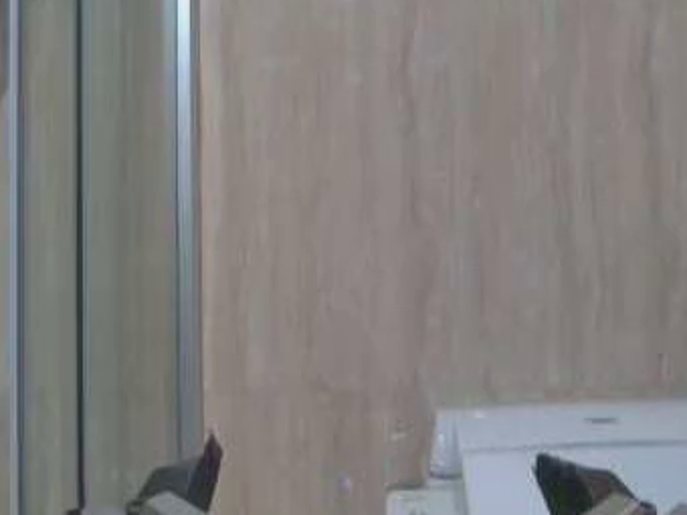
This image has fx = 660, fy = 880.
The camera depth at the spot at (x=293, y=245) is 43 in.
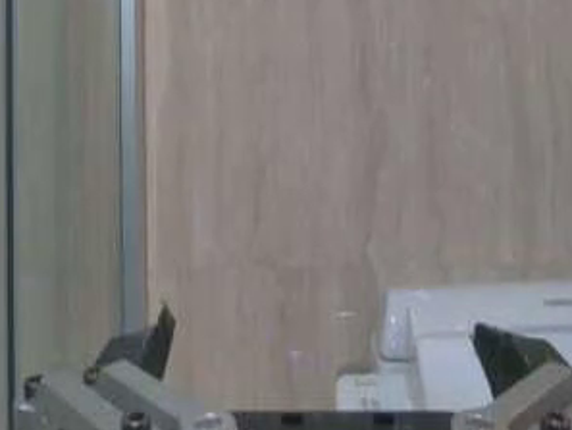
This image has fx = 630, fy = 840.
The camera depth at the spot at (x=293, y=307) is 40 in.
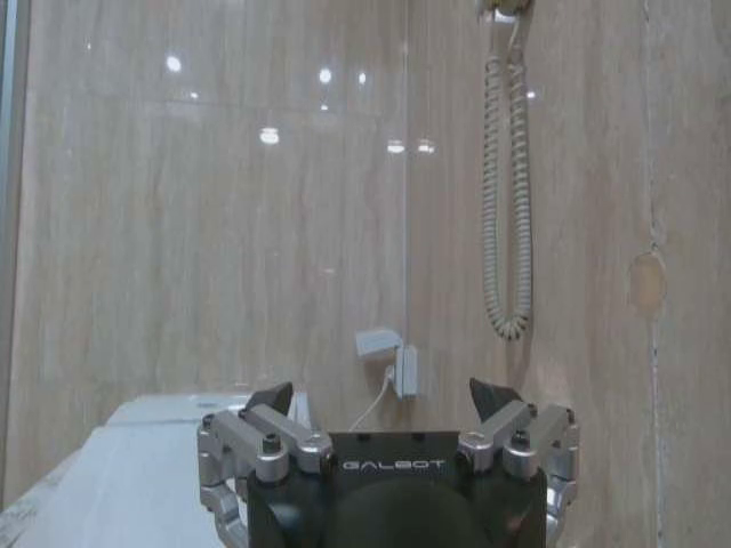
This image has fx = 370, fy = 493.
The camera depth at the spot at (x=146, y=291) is 39 in.
